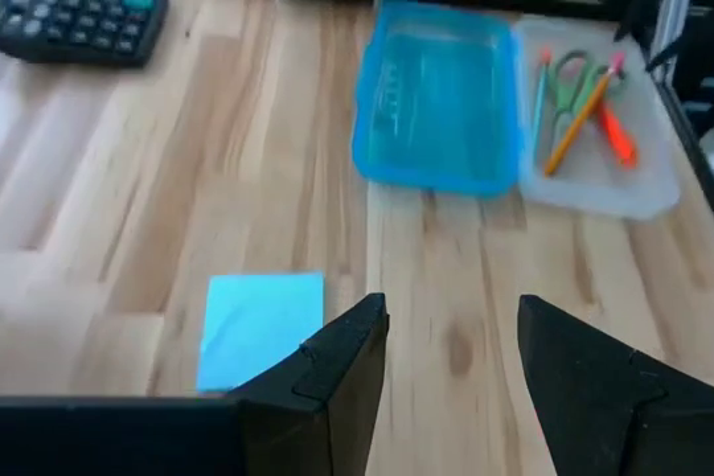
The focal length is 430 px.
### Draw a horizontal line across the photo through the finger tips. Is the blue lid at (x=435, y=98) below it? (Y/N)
N.

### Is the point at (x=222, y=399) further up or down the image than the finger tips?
Down.

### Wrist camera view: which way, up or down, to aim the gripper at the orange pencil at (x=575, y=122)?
Up.

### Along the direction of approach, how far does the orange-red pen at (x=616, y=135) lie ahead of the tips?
0.329 metres.

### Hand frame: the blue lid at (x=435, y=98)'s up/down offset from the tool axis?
Up: 0.045 metres.

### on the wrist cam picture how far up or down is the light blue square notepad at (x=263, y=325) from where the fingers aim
Down: 0.094 metres.

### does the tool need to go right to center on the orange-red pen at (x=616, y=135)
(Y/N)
Y.

